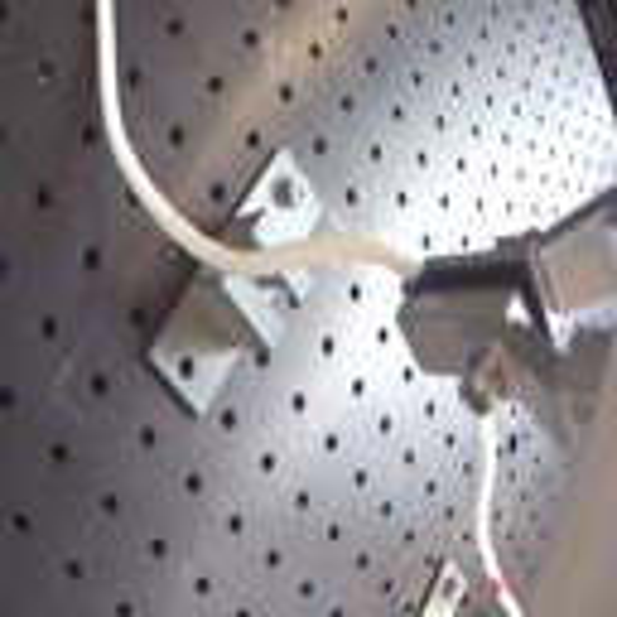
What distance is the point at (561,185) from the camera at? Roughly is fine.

0.36 m

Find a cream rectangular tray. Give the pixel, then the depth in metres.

cream rectangular tray not found

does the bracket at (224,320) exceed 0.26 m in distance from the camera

no

